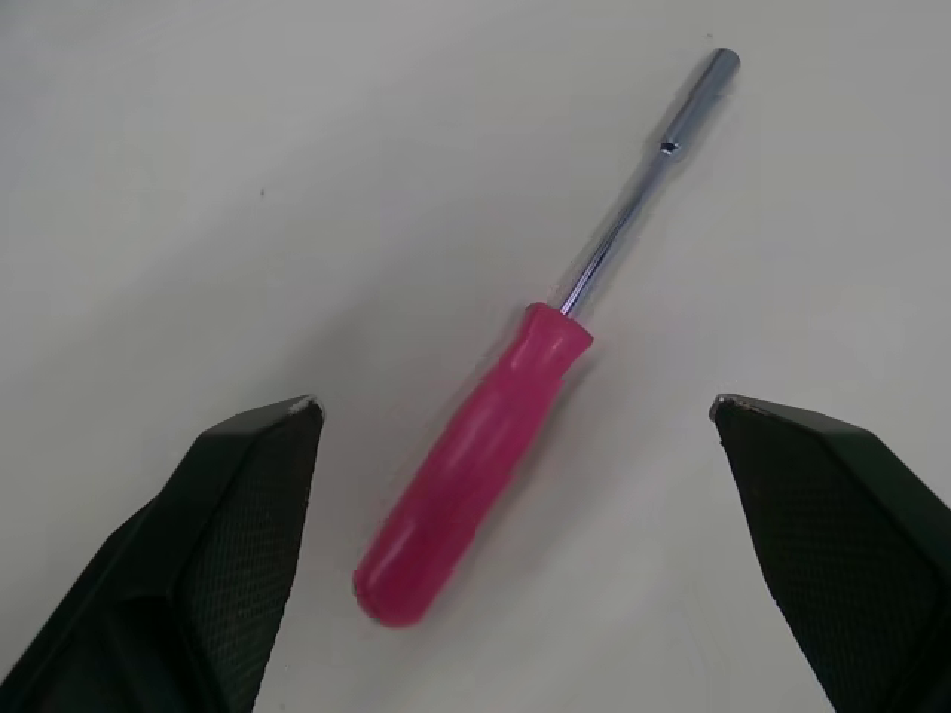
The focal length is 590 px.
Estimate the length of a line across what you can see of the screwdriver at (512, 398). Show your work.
Physical size ≈ 16.8 cm
Endpoints: (374, 617), (732, 50)
Apparent size = √((732 - 374)² + (617 - 50)²) = 671 px
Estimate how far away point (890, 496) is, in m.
0.064
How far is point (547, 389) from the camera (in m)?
0.140
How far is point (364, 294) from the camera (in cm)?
14.5
